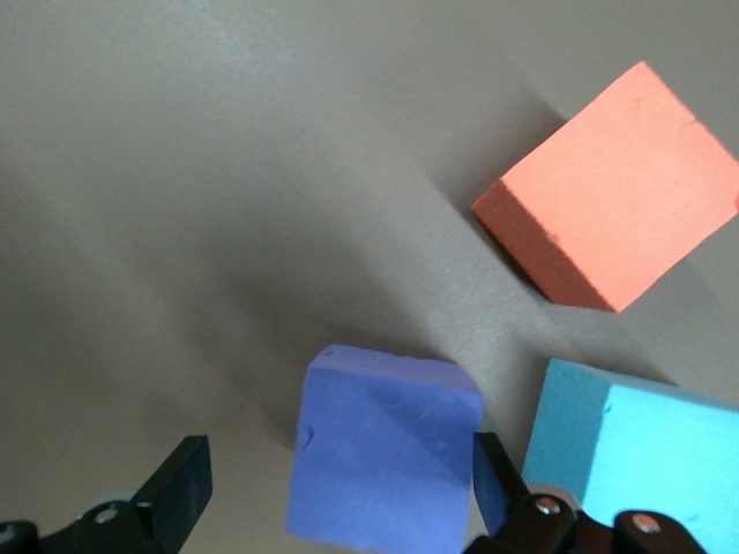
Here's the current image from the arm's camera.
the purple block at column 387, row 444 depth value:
146 millimetres
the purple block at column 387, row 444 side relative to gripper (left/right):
right
